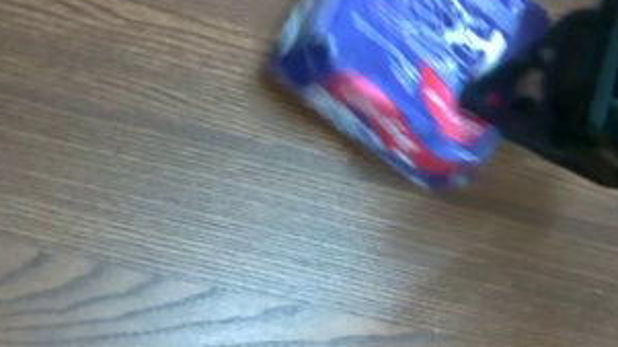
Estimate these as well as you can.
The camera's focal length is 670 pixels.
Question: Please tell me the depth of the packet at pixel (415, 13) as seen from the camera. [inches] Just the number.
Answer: 15.0

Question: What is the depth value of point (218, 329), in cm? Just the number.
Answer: 35.4

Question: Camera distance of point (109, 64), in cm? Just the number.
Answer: 38.9

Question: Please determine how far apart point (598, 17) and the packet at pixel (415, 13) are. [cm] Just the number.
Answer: 9.9

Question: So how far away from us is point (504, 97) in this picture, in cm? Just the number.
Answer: 35.0

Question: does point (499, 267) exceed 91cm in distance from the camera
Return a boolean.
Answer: False

